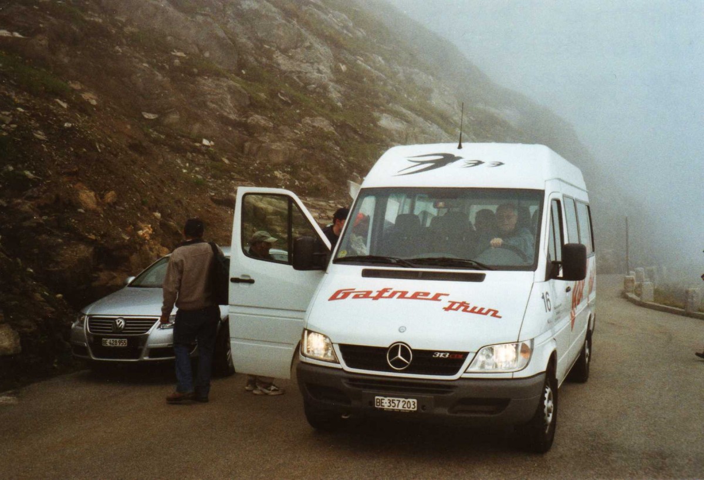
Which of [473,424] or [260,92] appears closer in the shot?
[473,424]

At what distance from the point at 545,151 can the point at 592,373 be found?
395cm

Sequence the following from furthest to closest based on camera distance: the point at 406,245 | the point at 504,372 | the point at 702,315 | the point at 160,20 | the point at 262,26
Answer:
1. the point at 262,26
2. the point at 160,20
3. the point at 702,315
4. the point at 406,245
5. the point at 504,372

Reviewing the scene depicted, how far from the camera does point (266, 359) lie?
6.69 m

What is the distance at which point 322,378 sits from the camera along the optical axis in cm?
525

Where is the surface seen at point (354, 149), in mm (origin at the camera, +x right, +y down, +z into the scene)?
(94, -4130, 32438)

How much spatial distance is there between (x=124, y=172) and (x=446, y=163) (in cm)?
1113

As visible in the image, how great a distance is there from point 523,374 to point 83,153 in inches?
495

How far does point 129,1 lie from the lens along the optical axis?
29219mm

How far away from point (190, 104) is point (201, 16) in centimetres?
811

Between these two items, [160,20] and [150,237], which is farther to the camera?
[160,20]

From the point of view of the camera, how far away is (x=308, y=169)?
27.5 meters

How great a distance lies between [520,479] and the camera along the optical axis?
4.98 meters

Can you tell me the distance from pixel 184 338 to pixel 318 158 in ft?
70.1

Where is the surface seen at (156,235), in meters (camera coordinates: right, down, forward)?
(-4.19, -0.09, 15.23)

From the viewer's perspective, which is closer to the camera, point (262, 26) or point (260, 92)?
point (260, 92)

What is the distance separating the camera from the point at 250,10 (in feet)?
129

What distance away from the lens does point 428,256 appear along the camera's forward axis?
19.2ft

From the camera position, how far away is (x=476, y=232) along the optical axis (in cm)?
598

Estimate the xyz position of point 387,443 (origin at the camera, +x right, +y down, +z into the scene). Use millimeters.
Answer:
(292, 1675, 5840)

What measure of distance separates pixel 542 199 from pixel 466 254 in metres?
0.95

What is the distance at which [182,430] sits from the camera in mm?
6367

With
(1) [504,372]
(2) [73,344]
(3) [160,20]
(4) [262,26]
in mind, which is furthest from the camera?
(4) [262,26]
